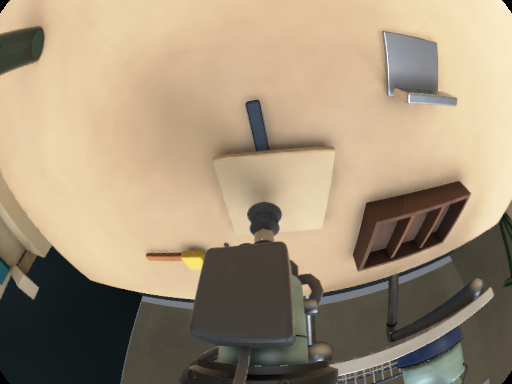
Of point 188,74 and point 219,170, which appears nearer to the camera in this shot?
point 188,74

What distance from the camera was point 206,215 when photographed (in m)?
0.185

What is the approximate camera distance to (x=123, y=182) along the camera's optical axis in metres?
0.162

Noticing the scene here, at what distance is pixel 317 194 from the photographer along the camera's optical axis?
0.150 meters

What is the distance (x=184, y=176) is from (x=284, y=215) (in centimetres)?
9.5

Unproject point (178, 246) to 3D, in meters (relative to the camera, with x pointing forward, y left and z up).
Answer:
(0.224, 0.101, -0.071)

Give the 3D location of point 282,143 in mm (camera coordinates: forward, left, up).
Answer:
(135, -20, 36)

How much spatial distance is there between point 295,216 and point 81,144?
0.232 metres

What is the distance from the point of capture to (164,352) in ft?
7.468

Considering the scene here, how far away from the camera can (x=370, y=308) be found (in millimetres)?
2272

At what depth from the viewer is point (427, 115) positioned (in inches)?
4.18

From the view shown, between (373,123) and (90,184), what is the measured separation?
296mm

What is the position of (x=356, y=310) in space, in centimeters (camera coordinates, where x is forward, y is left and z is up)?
(233.8, -163.8, -193.2)

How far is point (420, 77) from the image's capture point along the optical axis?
0.086 meters

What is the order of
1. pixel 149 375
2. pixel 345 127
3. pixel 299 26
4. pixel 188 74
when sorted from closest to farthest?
pixel 299 26 < pixel 188 74 < pixel 345 127 < pixel 149 375

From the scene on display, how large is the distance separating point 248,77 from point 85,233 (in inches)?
14.15

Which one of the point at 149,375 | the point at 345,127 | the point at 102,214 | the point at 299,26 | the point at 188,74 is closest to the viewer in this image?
the point at 299,26

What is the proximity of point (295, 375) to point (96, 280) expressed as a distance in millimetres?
695

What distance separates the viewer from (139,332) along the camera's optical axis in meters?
2.603

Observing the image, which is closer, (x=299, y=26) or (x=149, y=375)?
(x=299, y=26)

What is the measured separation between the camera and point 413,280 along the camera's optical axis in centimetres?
229.6

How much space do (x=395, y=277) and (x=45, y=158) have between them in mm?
1120

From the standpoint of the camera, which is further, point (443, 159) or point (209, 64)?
point (443, 159)
